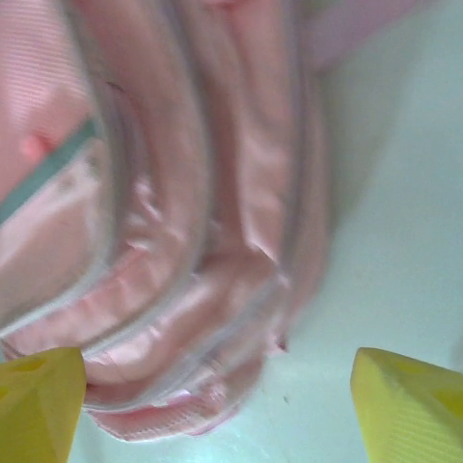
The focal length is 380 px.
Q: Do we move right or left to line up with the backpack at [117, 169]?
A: left
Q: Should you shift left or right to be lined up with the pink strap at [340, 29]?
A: right
